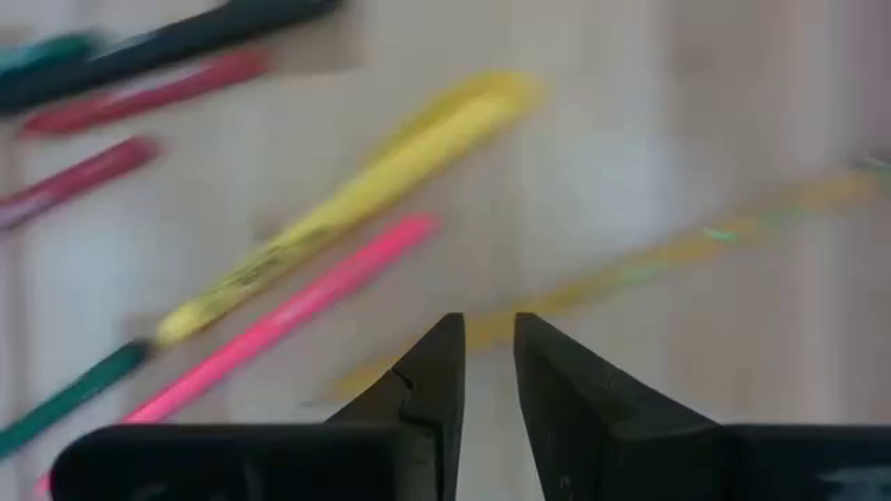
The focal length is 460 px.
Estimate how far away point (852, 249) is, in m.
0.123
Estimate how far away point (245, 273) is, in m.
0.143
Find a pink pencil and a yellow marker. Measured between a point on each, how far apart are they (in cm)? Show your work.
Pink pencil: pixel (354, 272), depth ≈ 13.9 cm
Yellow marker: pixel (487, 103), depth ≈ 13.2 cm
Difference across the image ≈ 6.4 cm
Depth difference = 13.9 - 13.2 = 0.7 cm
Total distance = sqrt(difference across the image^2 + depth difference^2) = sqrt(6.4^2 + 0.7^2) = 6.4 cm
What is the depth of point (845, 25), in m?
0.122
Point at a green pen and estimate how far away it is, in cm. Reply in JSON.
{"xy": [73, 46], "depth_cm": 14.7}
